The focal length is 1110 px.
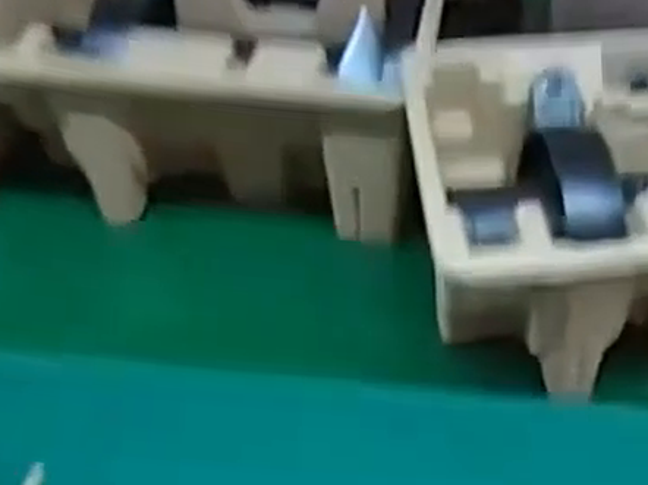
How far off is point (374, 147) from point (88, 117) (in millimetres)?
139

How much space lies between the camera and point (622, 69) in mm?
511

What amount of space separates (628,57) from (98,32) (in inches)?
10.07

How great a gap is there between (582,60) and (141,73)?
20.5 cm

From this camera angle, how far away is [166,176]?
0.61m

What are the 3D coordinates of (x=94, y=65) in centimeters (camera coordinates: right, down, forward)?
(-10.4, -8.1, 52.2)

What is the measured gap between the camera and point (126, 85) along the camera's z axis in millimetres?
524

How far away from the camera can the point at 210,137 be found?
578mm

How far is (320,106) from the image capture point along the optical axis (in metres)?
0.53

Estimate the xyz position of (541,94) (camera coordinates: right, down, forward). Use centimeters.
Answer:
(10.0, -6.8, 50.1)

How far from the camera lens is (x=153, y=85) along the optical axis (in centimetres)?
52.5

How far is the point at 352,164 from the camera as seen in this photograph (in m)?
0.55

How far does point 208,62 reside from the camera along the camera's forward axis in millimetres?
533

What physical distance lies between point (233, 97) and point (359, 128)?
0.06m

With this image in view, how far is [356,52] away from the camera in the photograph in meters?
0.55

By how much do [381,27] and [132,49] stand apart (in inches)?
5.05

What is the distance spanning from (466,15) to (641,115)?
0.949 feet

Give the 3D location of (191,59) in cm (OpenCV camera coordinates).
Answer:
(-6.2, -8.6, 53.2)
